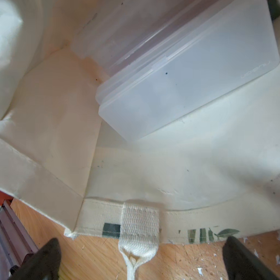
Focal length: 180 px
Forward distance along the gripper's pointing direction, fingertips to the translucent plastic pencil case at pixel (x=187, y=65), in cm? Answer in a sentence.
The translucent plastic pencil case at pixel (x=187, y=65) lies ahead of the gripper tips, along the gripper axis, by 10.8cm.
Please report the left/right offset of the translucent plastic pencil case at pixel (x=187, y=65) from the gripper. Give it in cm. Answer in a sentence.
The lateral offset of the translucent plastic pencil case at pixel (x=187, y=65) from the gripper fingertips is 3.7cm to the right.
